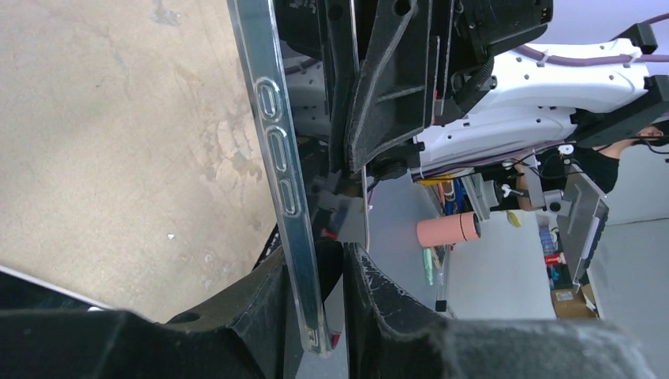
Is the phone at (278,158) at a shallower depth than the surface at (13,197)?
Yes.
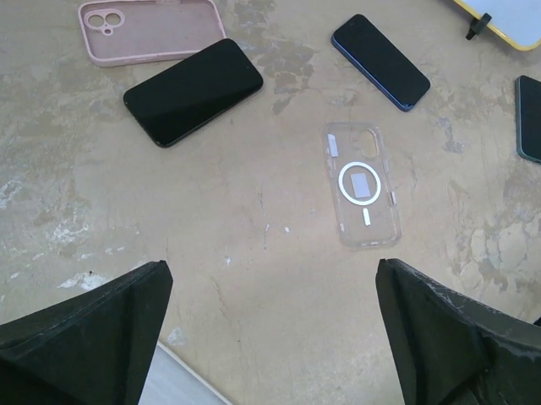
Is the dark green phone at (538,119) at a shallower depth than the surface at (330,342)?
No.
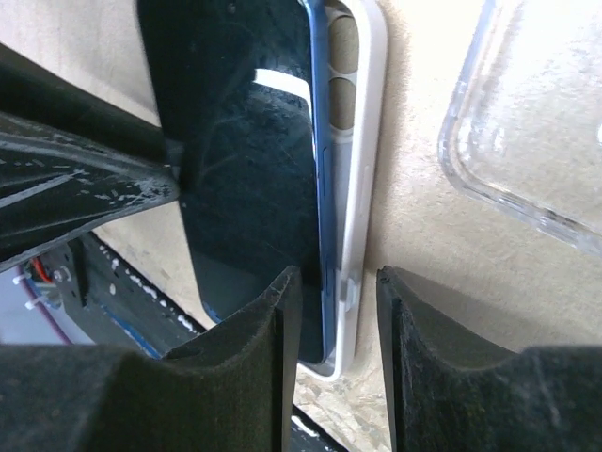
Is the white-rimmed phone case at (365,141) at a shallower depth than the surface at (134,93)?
Yes.
